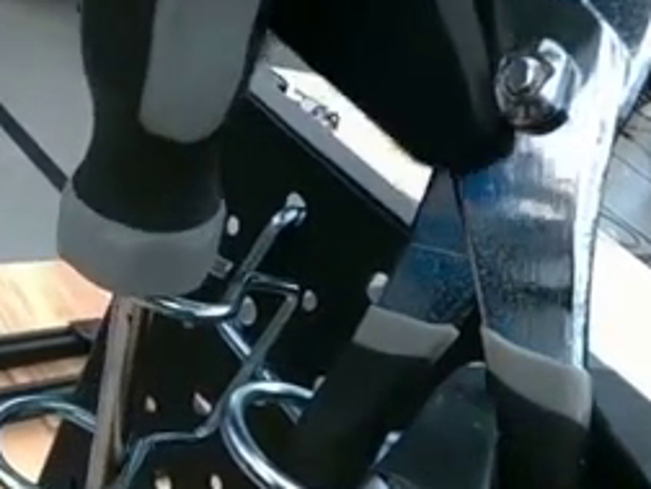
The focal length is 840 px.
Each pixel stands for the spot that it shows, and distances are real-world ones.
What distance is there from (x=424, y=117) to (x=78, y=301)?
73.3 cm

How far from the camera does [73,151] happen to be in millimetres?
2728

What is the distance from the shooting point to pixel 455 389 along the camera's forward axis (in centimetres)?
9.4

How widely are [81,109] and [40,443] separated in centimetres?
249.8

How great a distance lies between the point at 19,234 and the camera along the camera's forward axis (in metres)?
2.251

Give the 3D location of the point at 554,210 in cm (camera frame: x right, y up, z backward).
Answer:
(2.6, 0.4, -9.1)

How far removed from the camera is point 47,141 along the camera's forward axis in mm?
2707

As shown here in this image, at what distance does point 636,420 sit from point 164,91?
72mm

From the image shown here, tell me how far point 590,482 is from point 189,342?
0.102 meters

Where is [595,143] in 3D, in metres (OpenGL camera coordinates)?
(0.031, 0.012, -0.093)

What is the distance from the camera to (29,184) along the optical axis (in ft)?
8.044

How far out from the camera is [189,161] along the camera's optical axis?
11.8cm

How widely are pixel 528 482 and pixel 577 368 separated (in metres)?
0.013

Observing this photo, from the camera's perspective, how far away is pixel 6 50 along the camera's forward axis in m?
3.118

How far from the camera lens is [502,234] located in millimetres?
93

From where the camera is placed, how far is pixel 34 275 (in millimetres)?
813

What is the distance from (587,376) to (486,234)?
1.9 centimetres

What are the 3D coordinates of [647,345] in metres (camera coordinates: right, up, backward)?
(0.546, -0.171, -1.353)
